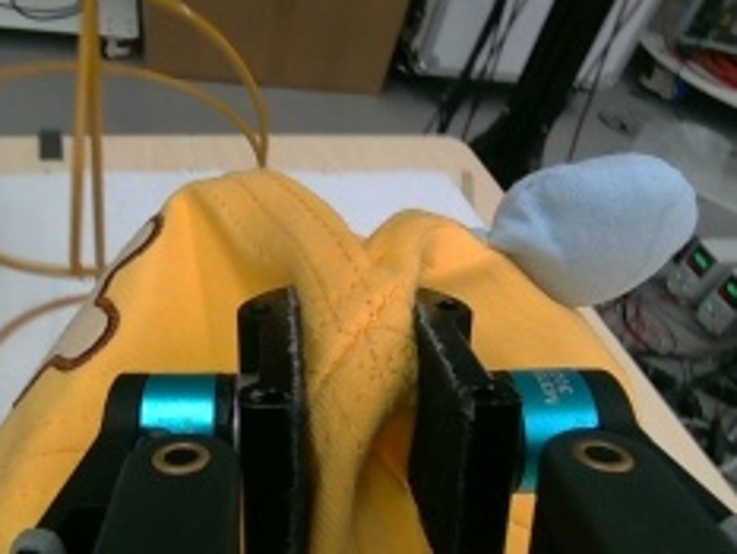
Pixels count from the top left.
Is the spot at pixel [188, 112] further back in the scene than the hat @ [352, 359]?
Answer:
yes
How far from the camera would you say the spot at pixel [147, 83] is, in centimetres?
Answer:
Maybe 192.2 cm.
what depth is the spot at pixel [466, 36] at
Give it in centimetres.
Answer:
212.5 cm from the camera.
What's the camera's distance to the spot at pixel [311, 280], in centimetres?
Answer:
Roughly 10.0 cm.
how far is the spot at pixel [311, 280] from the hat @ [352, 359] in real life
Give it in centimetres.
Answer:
Close to 1.6 cm.
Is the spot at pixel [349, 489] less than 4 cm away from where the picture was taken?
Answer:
no
